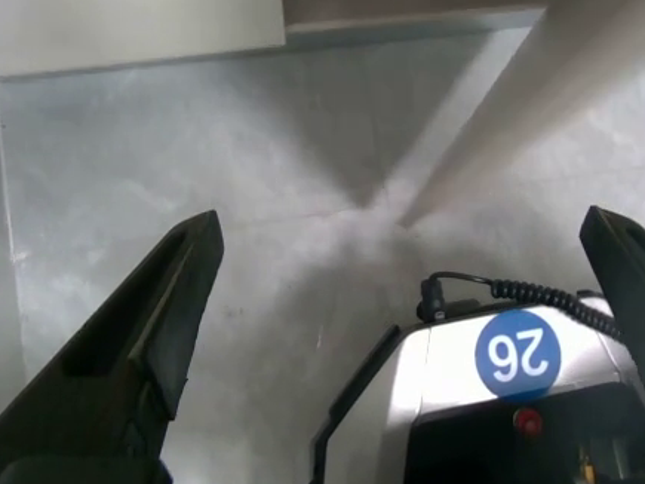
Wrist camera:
Say which is nearer to the lens: the point at (211, 20) or the grey floor at pixel (163, 138).
point at (211, 20)
Depth ordering question: the point at (364, 158) in front of the point at (498, 434) relative to the camera? (Y/N)
N.
Could you check which is nearer to the camera, the point at (393, 453) or the point at (315, 296)?
point at (393, 453)
